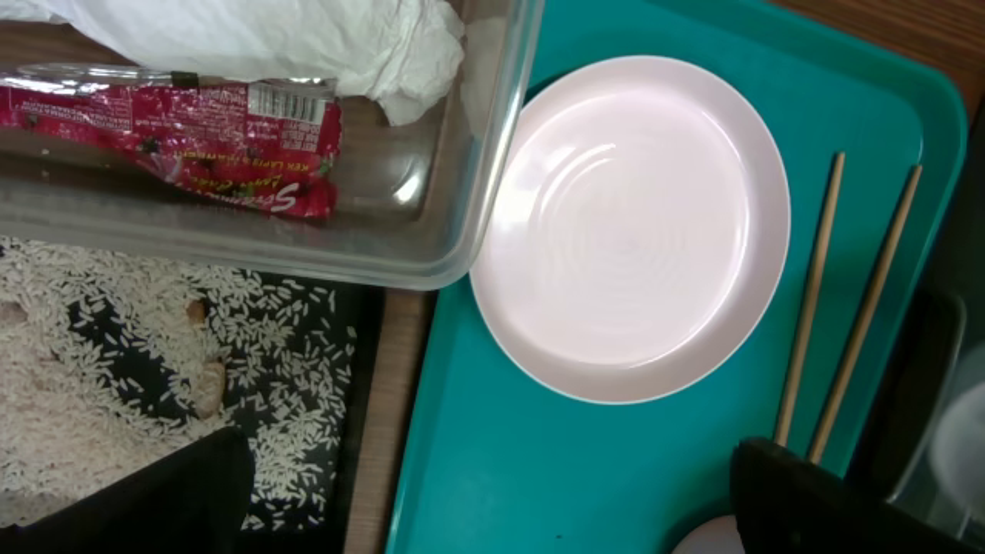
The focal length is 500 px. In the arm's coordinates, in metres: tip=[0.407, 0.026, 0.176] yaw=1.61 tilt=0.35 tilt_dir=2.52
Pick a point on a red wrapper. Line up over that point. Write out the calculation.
Red wrapper: at (237, 140)
Spot straight below the gripper: (419, 282)
Error right in the picture ≈ -0.081 m
Error up in the picture ≈ 0.070 m
Picture right, in the arm's axes = (cos(yaw), sin(yaw)) = (cos(1.61), sin(1.61)) = (-0.039, 0.999)
Picture up, in the arm's axes = (-sin(yaw), cos(yaw)) = (-0.999, -0.039)
Move = error right · picture right + error up · picture up = -0.081 · (-0.039, 0.999) + 0.070 · (-0.999, -0.039) = (-0.067, -0.084) m
Goal = tip + move = (0.407, 0.026) + (-0.067, -0.084) = (0.340, -0.058) m
Length of the move = √((-0.067)² + (-0.084)²) = 0.107 m
Lined up already (within 0.02 m)? 0.107 ≥ 0.02, so no
